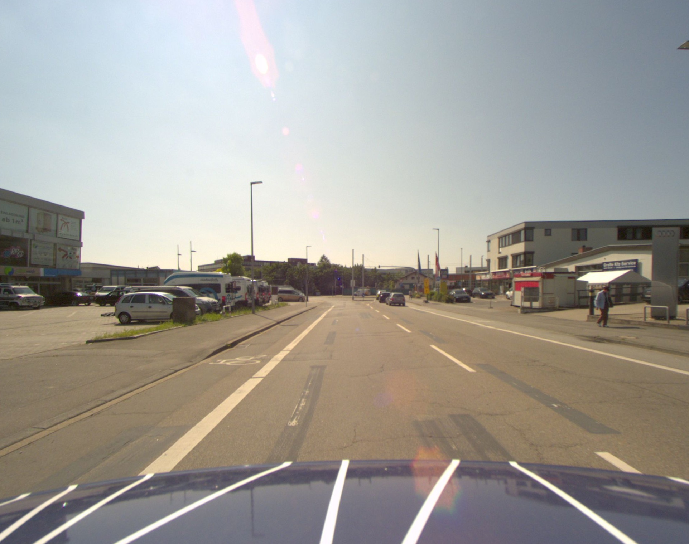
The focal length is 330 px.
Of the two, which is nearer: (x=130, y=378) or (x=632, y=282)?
(x=130, y=378)

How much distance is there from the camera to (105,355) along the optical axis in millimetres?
8457

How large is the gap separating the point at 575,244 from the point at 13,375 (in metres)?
56.2

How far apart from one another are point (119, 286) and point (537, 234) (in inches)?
2167

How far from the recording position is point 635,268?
2769 centimetres

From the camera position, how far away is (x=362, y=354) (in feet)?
27.9

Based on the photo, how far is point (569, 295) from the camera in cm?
2298

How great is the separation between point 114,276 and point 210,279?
2867cm

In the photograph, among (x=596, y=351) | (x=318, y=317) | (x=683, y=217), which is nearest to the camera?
(x=596, y=351)

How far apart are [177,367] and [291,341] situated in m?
4.27

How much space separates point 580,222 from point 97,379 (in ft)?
183

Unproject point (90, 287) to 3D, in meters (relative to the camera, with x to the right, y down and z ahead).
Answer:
(-35.96, 2.36, 46.38)

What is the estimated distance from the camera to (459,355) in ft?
26.6

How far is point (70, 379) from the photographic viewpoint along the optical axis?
6.26m

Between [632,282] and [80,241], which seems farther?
[80,241]

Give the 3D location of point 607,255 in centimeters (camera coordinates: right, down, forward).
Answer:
(2509, -153, 3111)

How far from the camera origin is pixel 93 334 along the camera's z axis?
43.9ft

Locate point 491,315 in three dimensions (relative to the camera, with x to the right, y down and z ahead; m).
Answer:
(9.68, 2.95, 21.19)

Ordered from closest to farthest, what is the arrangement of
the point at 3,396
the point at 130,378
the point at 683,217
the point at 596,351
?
the point at 3,396 → the point at 130,378 → the point at 596,351 → the point at 683,217

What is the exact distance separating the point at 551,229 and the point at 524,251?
192 inches

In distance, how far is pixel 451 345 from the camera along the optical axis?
9426 millimetres

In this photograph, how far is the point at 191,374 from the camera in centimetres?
726
